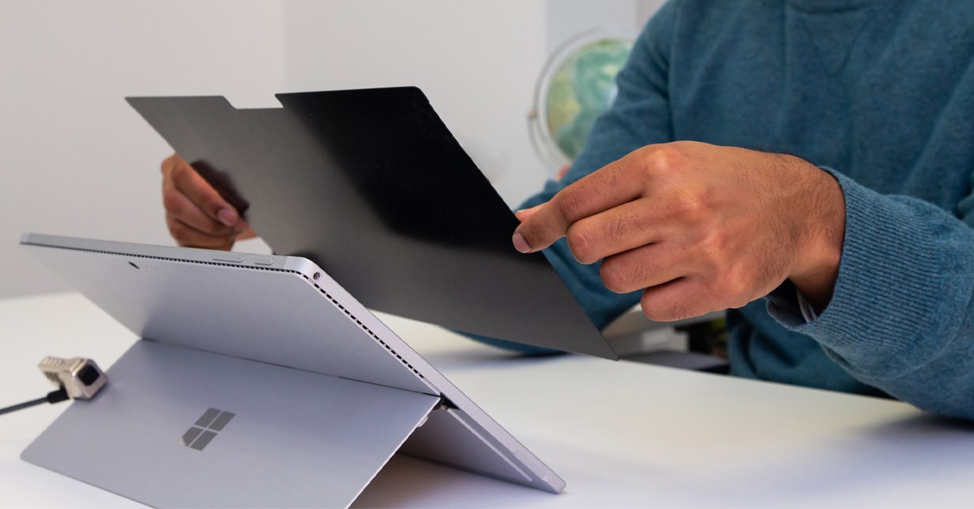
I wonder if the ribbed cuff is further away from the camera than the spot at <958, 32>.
Nope.
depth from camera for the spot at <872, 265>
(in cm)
72.3 centimeters.
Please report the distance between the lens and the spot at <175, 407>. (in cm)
75.5 centimeters.
